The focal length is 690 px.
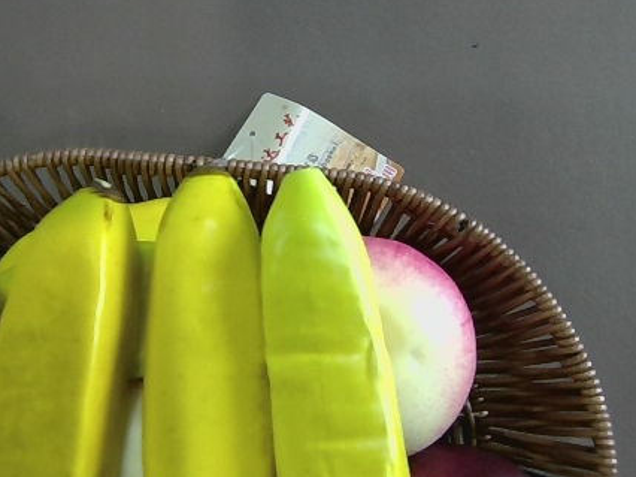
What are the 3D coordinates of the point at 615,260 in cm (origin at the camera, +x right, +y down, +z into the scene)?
(12.8, 0.9, 30.3)

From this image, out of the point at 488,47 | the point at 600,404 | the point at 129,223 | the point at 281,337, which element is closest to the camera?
the point at 281,337

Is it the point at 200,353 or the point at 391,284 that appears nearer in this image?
the point at 200,353

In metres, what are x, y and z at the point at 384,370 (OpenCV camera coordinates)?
(0.018, 0.036, 0.190)

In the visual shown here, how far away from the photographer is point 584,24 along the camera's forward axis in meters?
0.31

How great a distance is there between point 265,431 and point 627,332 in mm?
180

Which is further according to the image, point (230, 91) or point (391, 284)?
point (230, 91)

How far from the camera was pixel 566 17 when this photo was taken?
0.31m

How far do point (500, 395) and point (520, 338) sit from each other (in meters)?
0.03

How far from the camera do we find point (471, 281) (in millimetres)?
274

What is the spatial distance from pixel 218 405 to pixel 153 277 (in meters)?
0.04

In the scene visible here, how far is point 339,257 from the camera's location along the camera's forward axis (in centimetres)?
19.4

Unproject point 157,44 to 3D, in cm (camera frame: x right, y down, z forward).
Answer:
(-7.4, -9.0, 31.5)

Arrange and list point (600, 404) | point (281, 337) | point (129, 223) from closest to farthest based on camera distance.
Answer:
point (281, 337)
point (129, 223)
point (600, 404)

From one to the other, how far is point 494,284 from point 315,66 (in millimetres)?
125

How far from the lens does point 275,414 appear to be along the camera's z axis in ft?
0.63

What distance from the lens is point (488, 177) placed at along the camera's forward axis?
0.31 m

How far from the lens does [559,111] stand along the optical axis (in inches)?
12.07

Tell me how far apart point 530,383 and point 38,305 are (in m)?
0.18

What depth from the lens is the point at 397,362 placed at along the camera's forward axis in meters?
0.22

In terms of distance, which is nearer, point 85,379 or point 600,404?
point 85,379

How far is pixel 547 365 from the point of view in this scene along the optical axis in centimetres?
27.2

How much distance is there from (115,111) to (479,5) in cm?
17.2
